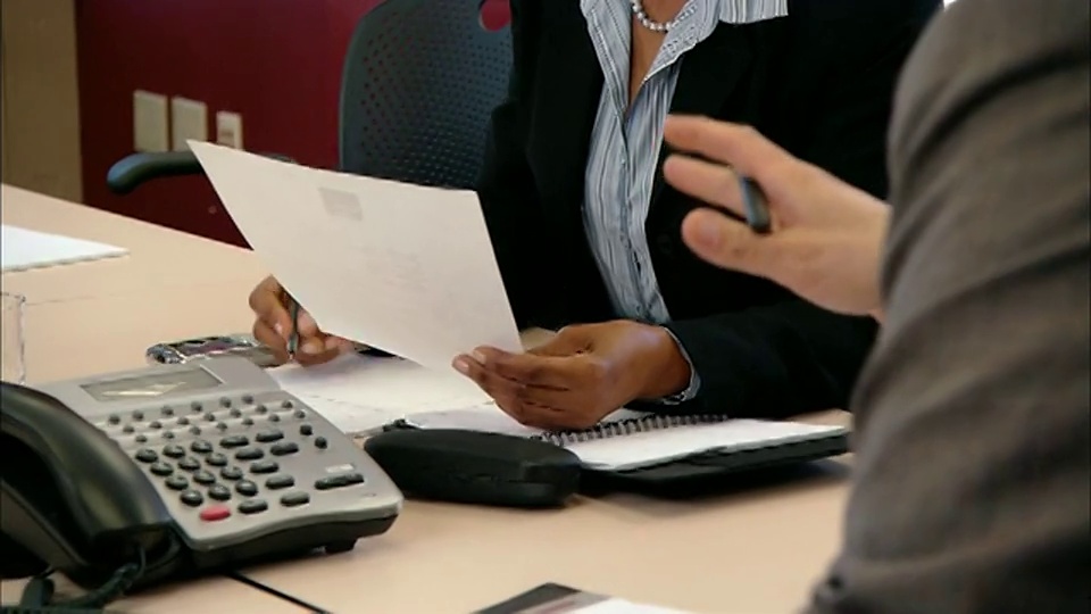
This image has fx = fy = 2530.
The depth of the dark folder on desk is 1.72 meters.
